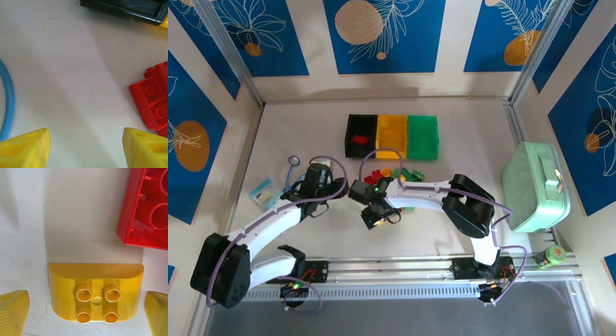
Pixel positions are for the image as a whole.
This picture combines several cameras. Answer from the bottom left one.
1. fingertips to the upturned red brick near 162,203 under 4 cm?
Nope
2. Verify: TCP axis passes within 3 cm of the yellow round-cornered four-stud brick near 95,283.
Yep
